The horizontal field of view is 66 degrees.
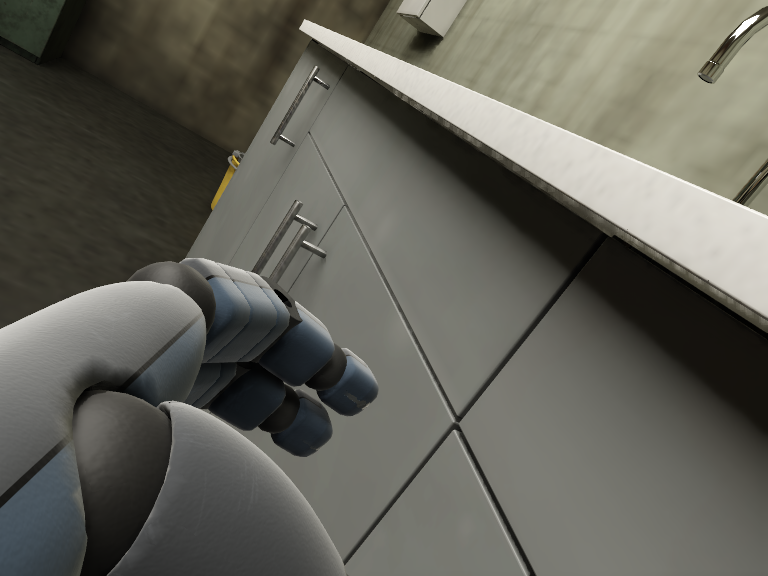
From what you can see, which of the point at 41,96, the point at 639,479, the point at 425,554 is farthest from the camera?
the point at 41,96

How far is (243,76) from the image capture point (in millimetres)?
3698

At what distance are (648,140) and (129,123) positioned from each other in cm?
275.3

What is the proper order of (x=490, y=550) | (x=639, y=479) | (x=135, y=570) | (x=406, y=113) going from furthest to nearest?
(x=406, y=113), (x=490, y=550), (x=639, y=479), (x=135, y=570)

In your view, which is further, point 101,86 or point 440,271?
point 101,86

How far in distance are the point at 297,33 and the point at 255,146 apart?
2388 millimetres

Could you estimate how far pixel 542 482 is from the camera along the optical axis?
0.287 m

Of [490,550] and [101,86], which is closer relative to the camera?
[490,550]

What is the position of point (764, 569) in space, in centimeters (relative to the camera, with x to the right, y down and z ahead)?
(12.6, 9.3, 19.5)

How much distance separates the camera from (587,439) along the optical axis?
10.88 inches

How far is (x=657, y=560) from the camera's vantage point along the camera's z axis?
225 millimetres

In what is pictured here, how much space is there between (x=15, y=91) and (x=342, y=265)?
257.8 cm

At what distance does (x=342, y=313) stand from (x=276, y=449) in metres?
0.147

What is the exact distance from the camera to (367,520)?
396mm

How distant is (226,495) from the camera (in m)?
0.069

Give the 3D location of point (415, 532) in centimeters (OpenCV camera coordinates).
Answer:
(1.9, 14.5, 35.0)

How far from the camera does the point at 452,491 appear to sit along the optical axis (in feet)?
1.110

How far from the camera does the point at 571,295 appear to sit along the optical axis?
1.074ft

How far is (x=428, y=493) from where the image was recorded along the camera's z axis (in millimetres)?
355

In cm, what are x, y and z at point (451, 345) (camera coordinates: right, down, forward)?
(4.6, 3.9, 40.4)

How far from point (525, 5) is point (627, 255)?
1.945 meters

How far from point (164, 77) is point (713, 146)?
3.362 meters

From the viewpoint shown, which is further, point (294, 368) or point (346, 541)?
point (346, 541)
